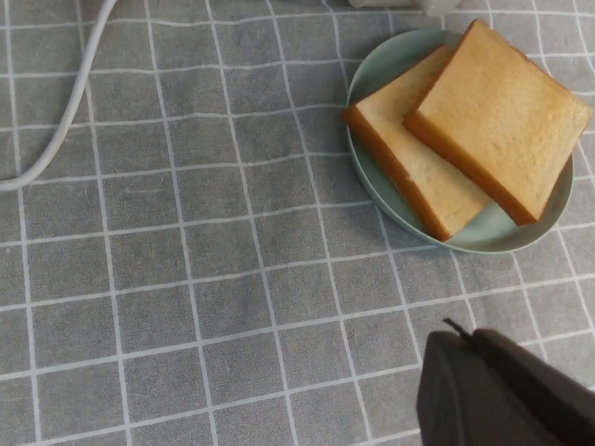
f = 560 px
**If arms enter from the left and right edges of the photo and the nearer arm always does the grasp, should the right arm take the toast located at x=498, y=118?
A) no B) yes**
B

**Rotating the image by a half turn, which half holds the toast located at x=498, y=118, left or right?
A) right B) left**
B

